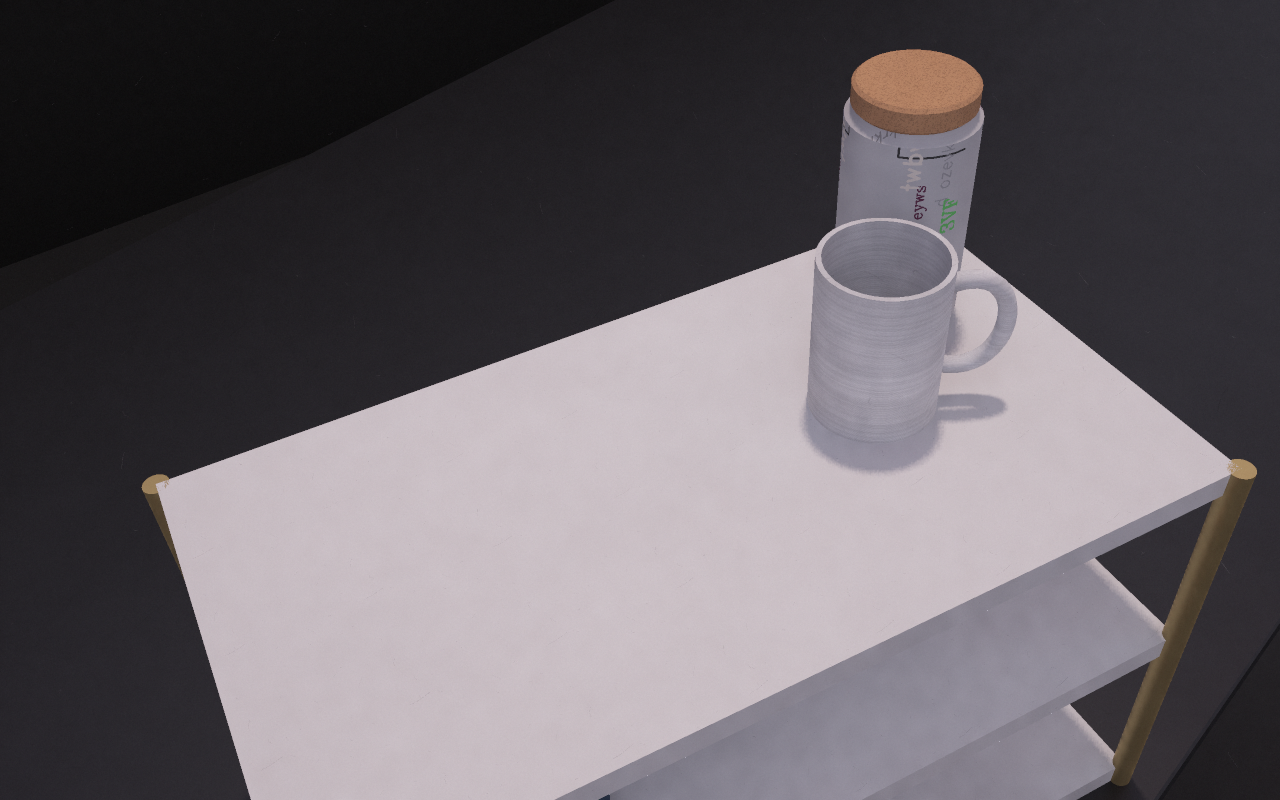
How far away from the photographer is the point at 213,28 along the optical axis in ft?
9.23

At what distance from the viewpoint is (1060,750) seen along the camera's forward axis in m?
0.83

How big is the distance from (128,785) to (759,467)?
1.734 ft

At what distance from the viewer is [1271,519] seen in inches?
39.14

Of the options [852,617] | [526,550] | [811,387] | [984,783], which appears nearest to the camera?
[852,617]

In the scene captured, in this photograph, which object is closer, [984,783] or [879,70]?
[879,70]

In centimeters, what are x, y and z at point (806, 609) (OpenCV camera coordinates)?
(7.8, 9.9, 58.3)

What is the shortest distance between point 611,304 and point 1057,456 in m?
0.66

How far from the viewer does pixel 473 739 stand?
21.25 inches

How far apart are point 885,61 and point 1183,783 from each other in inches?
57.16

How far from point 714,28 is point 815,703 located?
1.18 meters

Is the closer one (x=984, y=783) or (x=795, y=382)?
(x=795, y=382)

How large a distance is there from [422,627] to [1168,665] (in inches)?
17.64

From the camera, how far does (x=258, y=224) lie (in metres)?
1.38

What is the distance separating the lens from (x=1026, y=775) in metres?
0.82

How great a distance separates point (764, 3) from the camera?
1.73m

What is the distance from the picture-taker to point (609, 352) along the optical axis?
2.387 feet

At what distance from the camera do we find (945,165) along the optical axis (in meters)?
0.64

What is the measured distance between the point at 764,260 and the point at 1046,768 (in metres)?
0.62

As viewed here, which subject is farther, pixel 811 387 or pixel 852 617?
pixel 811 387

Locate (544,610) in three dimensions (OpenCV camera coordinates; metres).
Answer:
(-0.046, 0.100, 0.590)

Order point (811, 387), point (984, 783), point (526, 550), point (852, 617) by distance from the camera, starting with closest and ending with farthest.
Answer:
1. point (852, 617)
2. point (526, 550)
3. point (811, 387)
4. point (984, 783)

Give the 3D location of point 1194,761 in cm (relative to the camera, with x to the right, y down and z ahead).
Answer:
(79.4, 51.7, 177.1)
